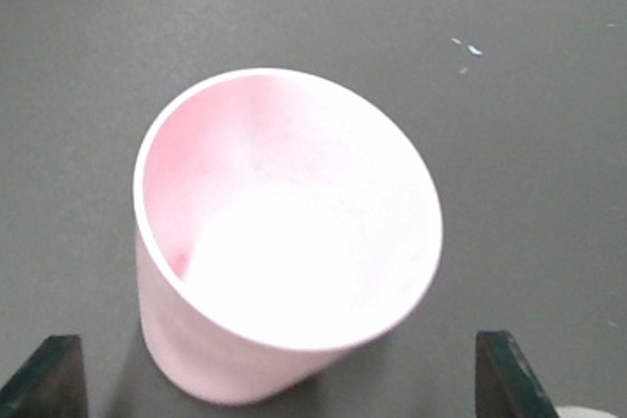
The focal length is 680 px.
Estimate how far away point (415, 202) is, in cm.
17.6
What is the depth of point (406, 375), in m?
0.230
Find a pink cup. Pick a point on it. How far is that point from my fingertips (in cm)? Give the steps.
Where the fingertips would meet: pixel (283, 379), depth ≈ 16.4 cm
Pink cup: pixel (288, 208), depth ≈ 21.6 cm
Forward = object depth - fingertip depth = 21.6 - 16.4 = 5.2 cm
Right of the fingertips ≈ -0.2 cm
Down from the fingertips ≈ -3.5 cm
Total distance = √(forward² + right² + down²) = √(5.2² + (-0.2)² + (-3.5)²) = 6.3 cm
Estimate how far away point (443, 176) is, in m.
0.289
